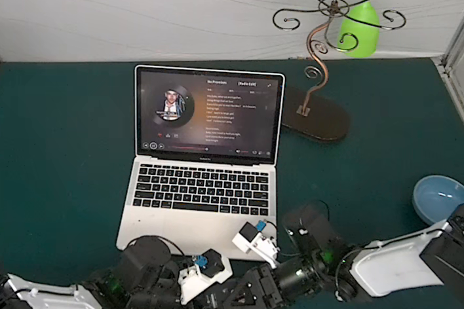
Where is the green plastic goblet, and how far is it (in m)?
(359, 23), 0.861 m
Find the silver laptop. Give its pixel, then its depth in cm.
(206, 171), 101.9 cm
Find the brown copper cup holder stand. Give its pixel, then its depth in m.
(337, 9), 0.887 m
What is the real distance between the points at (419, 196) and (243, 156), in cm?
36.4
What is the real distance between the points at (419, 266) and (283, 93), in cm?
50.1
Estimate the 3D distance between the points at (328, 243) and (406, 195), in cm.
30.9
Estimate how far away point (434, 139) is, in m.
1.101
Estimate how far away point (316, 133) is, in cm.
107.4
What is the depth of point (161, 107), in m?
1.003
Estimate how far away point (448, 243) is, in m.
0.512
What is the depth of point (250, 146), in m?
1.021
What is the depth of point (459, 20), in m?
1.186
